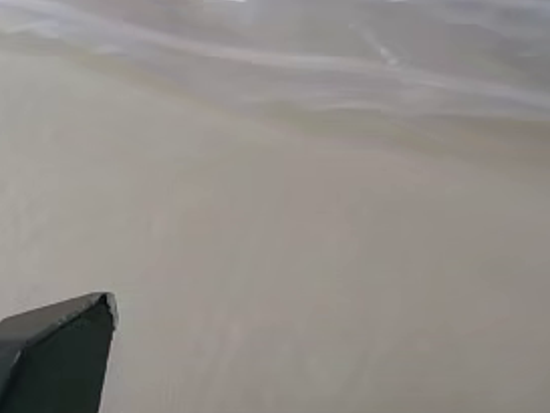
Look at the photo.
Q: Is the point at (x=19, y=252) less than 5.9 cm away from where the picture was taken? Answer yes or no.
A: No.
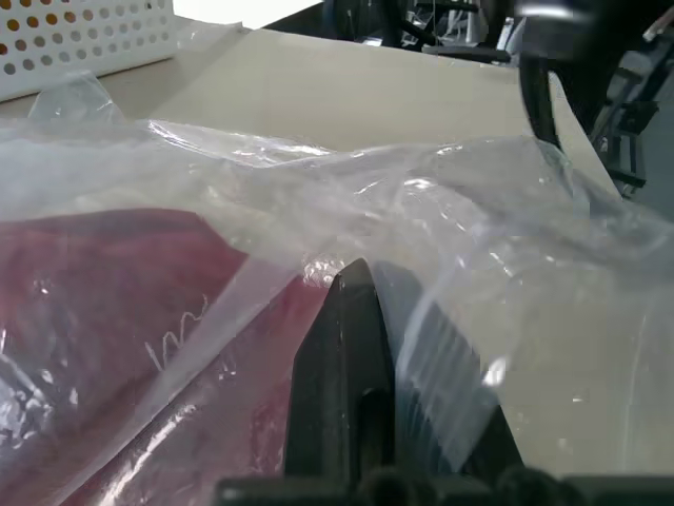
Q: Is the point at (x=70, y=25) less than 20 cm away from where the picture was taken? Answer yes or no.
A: No.
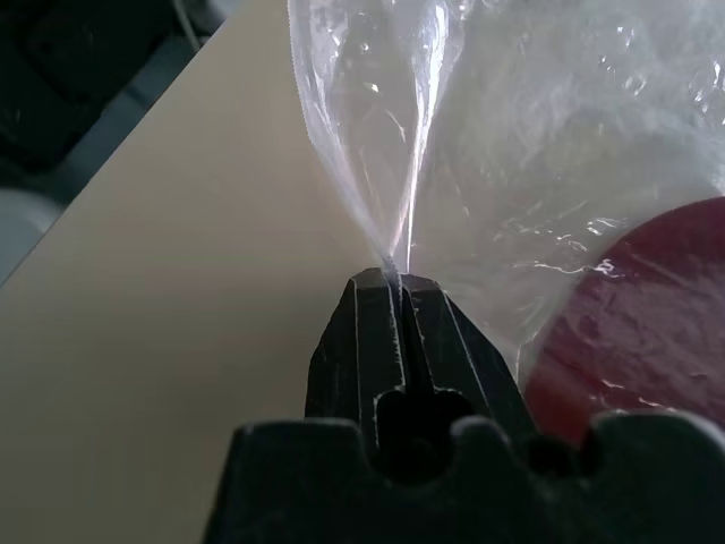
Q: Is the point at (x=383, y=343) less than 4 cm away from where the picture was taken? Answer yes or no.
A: No.
